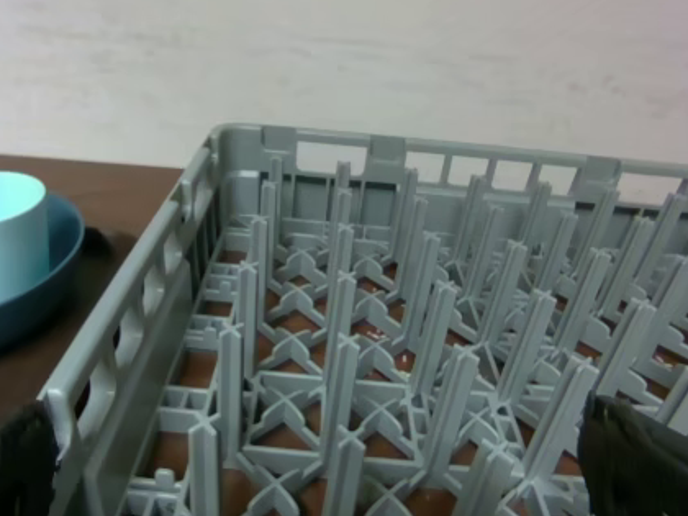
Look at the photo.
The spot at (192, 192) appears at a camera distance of 34.4 centimeters.
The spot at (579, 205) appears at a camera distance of 44.5 centimeters.
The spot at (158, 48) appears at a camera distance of 53.5 centimeters.
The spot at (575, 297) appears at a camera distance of 36.5 centimeters.
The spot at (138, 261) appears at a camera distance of 25.3 centimeters.
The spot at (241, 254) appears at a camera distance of 43.8 centimeters.
